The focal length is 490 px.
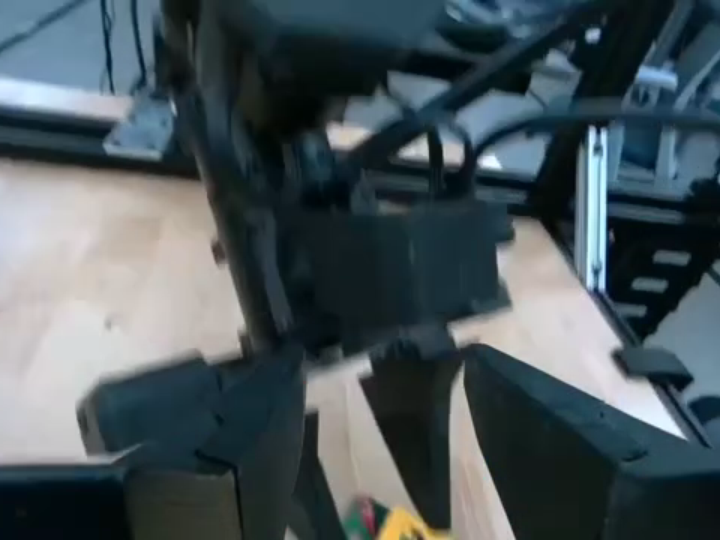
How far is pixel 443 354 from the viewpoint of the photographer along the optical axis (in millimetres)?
198

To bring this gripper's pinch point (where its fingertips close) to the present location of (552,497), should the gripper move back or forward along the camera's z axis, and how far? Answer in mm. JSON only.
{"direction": "back", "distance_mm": 38}

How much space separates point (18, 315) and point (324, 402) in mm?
200

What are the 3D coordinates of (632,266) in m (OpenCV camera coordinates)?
(0.312, -0.004, 0.565)

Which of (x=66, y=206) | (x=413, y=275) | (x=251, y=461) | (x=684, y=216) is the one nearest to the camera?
(x=251, y=461)

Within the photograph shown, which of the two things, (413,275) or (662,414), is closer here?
(413,275)

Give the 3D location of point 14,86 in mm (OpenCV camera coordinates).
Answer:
(-381, -202, 517)

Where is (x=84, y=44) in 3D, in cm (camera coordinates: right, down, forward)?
(-161.8, -132.7, 278.3)

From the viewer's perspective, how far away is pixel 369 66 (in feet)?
0.441

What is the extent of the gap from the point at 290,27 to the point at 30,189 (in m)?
0.379

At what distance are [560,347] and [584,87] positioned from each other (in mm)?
243

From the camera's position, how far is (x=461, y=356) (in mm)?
199

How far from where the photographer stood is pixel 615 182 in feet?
1.931

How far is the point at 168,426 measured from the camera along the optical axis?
13.0cm

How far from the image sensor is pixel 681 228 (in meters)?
0.545

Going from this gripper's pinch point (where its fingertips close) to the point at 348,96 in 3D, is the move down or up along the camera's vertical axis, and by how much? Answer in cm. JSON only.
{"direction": "up", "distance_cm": 7.2}

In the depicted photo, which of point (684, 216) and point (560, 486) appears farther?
point (684, 216)

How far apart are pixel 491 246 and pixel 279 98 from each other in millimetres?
76

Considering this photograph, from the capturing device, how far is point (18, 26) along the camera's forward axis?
9.235 ft

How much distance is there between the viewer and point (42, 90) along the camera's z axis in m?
0.522

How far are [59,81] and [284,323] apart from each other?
280.3cm

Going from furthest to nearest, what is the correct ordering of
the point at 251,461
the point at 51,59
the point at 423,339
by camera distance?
the point at 51,59, the point at 423,339, the point at 251,461

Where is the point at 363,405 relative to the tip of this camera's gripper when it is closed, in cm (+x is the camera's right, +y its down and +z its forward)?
(-0.4, 6.3, 18.6)

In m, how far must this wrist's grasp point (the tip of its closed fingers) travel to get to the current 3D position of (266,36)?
0.085

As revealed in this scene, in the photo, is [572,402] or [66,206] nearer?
[572,402]

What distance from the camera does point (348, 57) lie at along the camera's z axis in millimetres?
129
